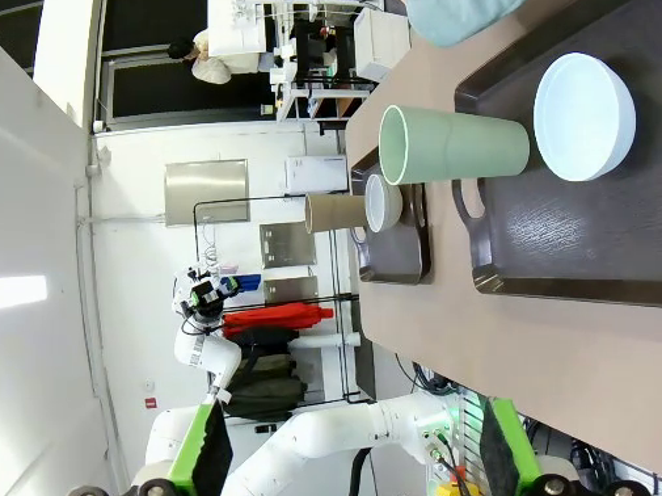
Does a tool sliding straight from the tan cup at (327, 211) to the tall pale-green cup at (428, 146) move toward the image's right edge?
yes

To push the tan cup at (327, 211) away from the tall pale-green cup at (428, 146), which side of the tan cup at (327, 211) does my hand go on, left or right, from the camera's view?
right

